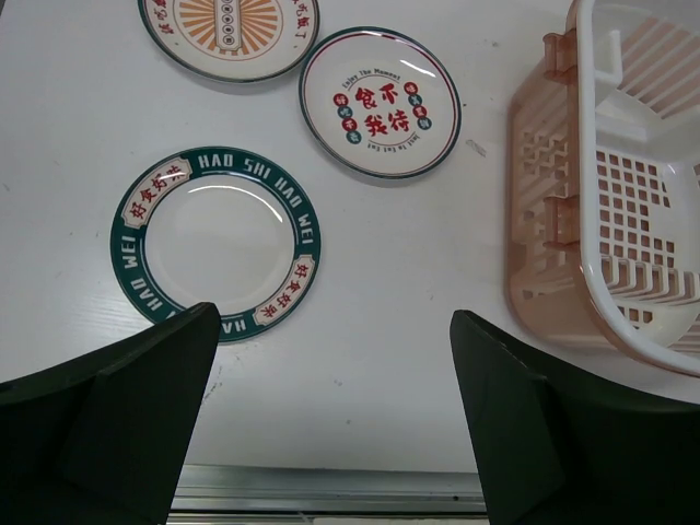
Q: Depth to point [155, 128], please. Report lengths in millimeters. Roughly is fine. Answer in a sentence.
A: It's roughly 452 millimetres from the lens.
Q: I want to know how far point [155, 128] is from point [342, 446]. Report lengths in millimeters. Roughly is fine. Tell me briefly.
A: Close to 384 millimetres.
Q: depth check: point [426, 126] vs point [322, 313], which is farther
Answer in a sentence.
A: Point [426, 126] is more distant.
Q: Depth check: is point [471, 36] in front of point [342, 446] from the camera's point of view?
A: No
Q: how far is it point [322, 313] to point [471, 36]
Report lengths in millimeters. Roughly is fine. Tell me briefly.
A: Somewhere around 433 millimetres.
Q: Tell me the distance from the viewpoint to point [330, 504]. Report lengths in millimeters. Roughly is fine. Tell me briefly.
A: Maybe 418 millimetres.
Q: Is the camera more than 700 millimetres away from point [193, 118]?
A: No
